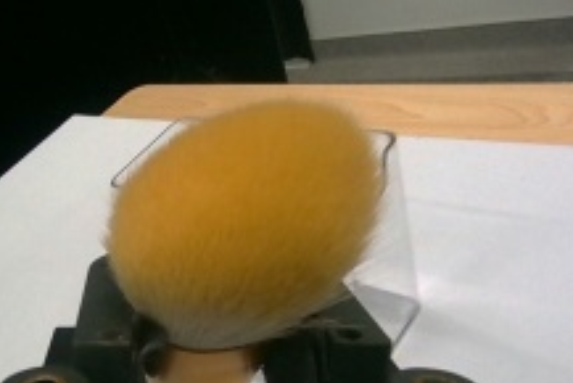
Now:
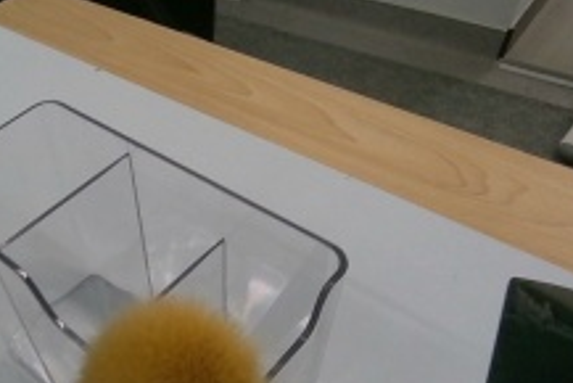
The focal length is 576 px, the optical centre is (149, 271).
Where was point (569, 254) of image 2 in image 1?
out of view
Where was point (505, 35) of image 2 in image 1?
out of view
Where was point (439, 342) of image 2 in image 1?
[520, 224]
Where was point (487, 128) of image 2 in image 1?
out of view
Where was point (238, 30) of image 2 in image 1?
hidden
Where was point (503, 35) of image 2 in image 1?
out of view
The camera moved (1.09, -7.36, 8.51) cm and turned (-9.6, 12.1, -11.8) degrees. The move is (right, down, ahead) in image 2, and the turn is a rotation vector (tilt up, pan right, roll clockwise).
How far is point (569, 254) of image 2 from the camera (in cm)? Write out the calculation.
Same point in image 1: out of view, so can't triangulate
Estimated depth: about 29.1 cm
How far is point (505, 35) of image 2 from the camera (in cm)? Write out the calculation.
Same point in image 1: out of view, so can't triangulate
Estimated depth: about 148.1 cm
